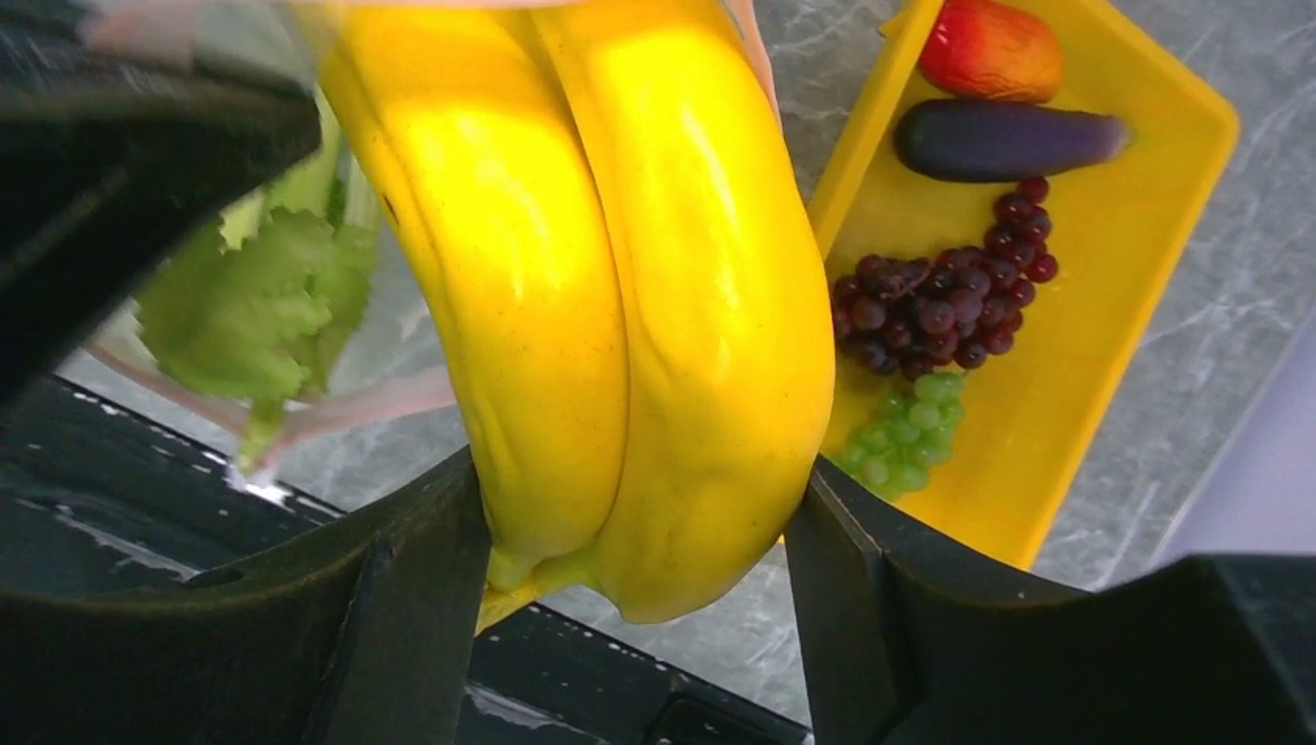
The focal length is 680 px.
What's the grasp width for the eggplant located at (x=970, y=140) (centimetres)? Tell me briefly. My estimate is 4.7 centimeters.
The yellow tray located at (x=1125, y=205) — depth (centimetres)? Tell me briefly. Approximately 47.2 centimeters.
Depth reading at the eggplant located at (x=970, y=140) (centimetres)? Tell me briefly. It's about 40.7 centimeters away.
